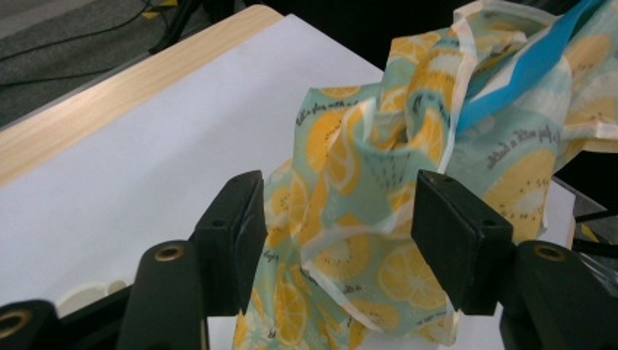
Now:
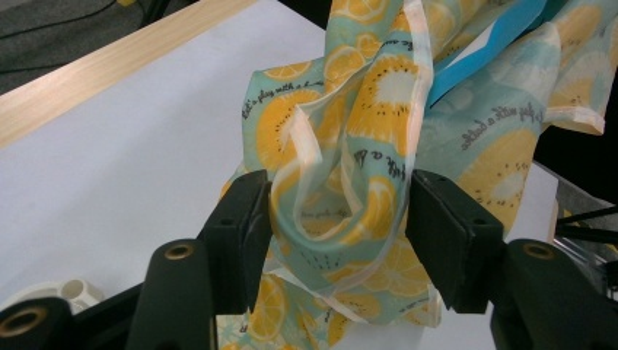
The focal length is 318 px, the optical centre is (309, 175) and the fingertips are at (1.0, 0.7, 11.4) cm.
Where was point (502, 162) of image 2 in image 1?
[523, 179]
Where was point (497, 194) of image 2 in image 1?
[520, 208]
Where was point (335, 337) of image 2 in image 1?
[356, 342]
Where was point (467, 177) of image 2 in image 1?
[491, 193]
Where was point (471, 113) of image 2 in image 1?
[495, 136]
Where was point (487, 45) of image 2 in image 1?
[510, 85]
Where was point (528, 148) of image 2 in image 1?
[547, 165]
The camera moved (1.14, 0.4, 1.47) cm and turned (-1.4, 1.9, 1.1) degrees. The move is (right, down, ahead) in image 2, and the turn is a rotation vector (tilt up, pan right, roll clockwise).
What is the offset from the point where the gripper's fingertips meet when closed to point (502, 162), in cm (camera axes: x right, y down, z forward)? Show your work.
In image 1: (523, 179)
Lens distortion: small
Without the rotation = (523, 179) rotated by (1.4, -1.9, -1.1) degrees = (508, 167)
Parallax in x = 508 − 502 = 6 px, too small to triangulate
Estimated depth ≈ 12.2 cm
Right of the camera = (x − centre x) × depth / focal length = (502 − 309) × 12.2 / 318 = 7.4 cm
Down from the camera = (y − centre y) × depth / focal length = (162 − 175) × 12.2 / 318 = -0.5 cm
Offset = (right, down, depth) − fingertips = (7.4, -0.5, 12.2) − (1.0, 0.7, 11.4) = (6.4, -1.2, 0.8) cm
Between the fingers? no
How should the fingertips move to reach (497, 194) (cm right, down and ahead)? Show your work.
In image 1: (520, 208)
Lens distortion: small
Without the rotation = (520, 208) rotated by (1.4, -1.9, -1.1) degrees = (505, 196)
Parallax in x = 505 − 497 = 8 px, too small to triangulate
Estimated depth ≈ 11.8 cm
Right of the camera = (x − centre x) × depth / focal length = (497 − 309) × 11.8 / 318 = 7.0 cm
Down from the camera = (y − centre y) × depth / focal length = (194 − 175) × 11.8 / 318 = 0.7 cm
Offset = (right, down, depth) − fingertips = (7.0, 0.7, 11.8) − (1.0, 0.7, 11.4) = (6.0, 0.0, 0.4) cm
Between the fingers? no
